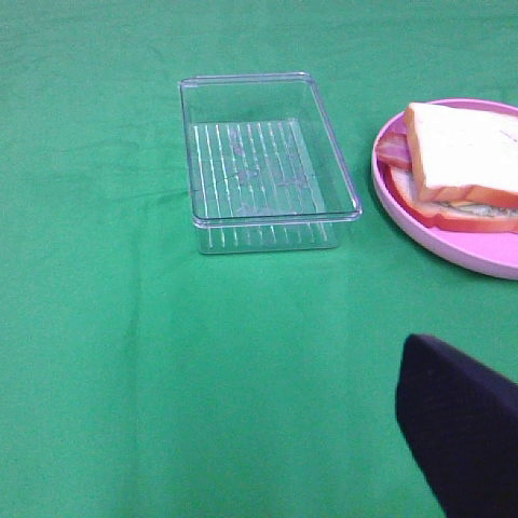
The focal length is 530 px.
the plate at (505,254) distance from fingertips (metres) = 0.415
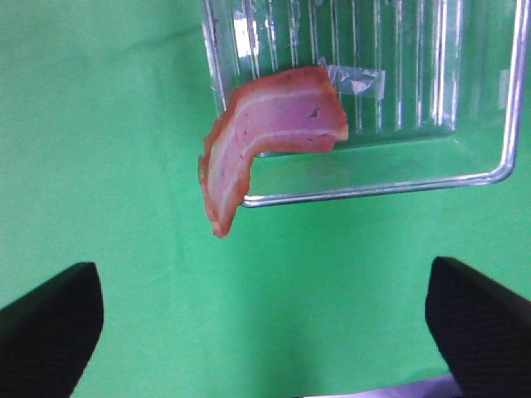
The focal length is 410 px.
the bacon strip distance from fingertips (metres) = 0.129
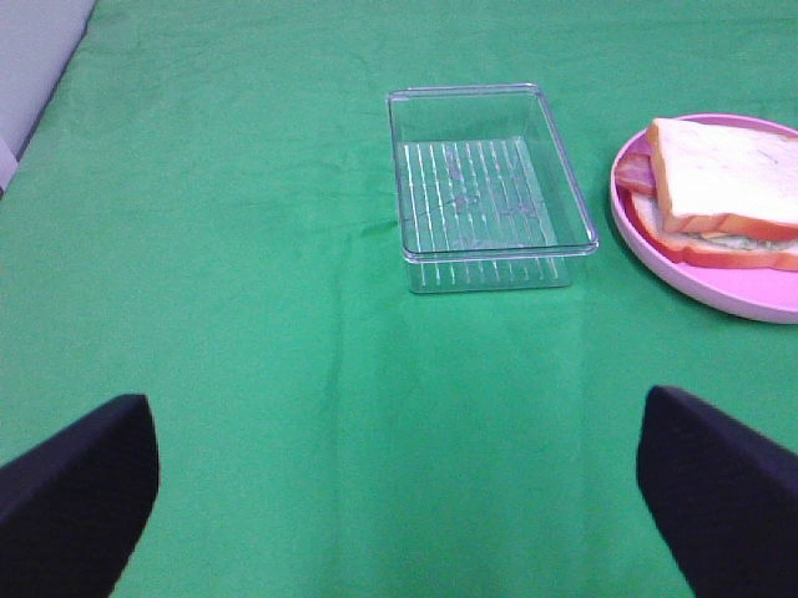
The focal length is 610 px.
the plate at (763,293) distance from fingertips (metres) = 0.415
